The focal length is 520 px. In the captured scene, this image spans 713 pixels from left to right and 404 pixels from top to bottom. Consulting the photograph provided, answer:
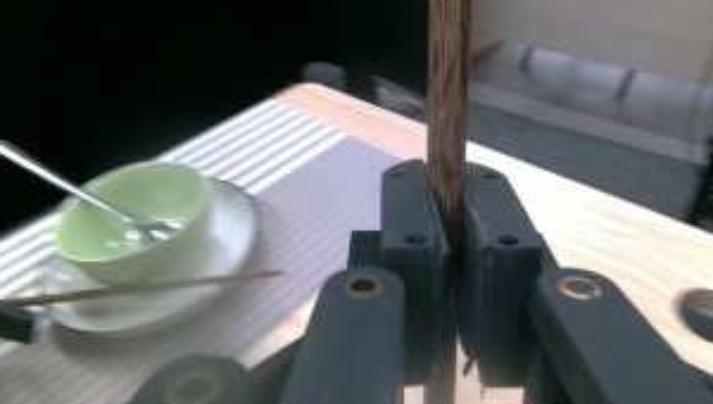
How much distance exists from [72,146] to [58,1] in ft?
1.229

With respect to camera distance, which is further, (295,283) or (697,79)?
(697,79)

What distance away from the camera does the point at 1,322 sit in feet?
1.174

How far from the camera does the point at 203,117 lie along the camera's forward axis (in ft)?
5.515

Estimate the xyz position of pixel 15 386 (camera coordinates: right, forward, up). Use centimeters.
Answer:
(-24.8, 40.3, -13.4)

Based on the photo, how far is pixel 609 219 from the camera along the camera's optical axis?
1.454ft

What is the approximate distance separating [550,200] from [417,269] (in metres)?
0.430

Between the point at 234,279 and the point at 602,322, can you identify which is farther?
the point at 234,279

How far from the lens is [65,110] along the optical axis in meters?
1.375

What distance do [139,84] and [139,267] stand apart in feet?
4.060

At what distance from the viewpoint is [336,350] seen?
0.060 m

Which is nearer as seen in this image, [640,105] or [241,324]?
[241,324]

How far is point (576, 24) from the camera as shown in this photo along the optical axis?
4.902 ft

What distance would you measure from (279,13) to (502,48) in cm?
102.7

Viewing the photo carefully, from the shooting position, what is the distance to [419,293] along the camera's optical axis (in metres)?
0.078

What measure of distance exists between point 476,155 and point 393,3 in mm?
1135

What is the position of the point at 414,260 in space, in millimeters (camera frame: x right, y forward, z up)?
(9, 77, -9)

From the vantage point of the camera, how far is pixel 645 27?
134.5 centimetres

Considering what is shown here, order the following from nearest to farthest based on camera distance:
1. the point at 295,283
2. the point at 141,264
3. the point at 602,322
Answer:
the point at 602,322, the point at 141,264, the point at 295,283

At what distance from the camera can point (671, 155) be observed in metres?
1.517

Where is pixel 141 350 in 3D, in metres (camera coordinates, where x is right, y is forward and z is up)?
(-0.162, 0.410, -0.112)

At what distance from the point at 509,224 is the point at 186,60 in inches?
64.01

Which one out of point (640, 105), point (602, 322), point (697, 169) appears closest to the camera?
point (602, 322)
